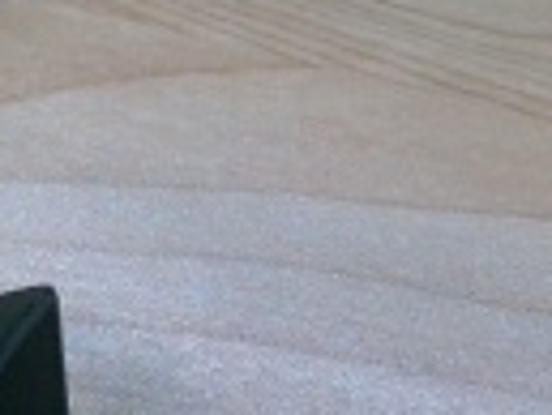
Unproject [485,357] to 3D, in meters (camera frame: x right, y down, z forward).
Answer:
(0.025, 0.018, 0.108)

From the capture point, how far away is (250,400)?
0.106m

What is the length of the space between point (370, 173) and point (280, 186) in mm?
12

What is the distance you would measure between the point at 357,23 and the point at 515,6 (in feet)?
0.078

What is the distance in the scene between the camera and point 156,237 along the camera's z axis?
0.119 metres

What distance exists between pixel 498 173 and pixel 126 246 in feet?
0.161

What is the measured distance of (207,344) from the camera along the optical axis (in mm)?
110

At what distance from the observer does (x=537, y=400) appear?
0.105 meters

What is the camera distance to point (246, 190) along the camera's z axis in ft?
0.402

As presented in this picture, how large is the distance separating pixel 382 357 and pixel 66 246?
0.139 feet

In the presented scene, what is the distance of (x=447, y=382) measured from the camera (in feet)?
0.349

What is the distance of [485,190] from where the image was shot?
121 mm

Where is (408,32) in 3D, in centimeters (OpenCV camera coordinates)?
(1.9, -2.5, 13.7)

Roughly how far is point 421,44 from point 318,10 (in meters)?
0.016

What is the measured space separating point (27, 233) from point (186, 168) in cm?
2.2

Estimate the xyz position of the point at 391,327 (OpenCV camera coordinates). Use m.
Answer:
(0.014, 0.014, 0.111)

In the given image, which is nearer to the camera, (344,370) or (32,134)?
(344,370)

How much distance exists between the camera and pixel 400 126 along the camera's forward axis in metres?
0.128

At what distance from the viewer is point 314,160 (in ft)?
0.410
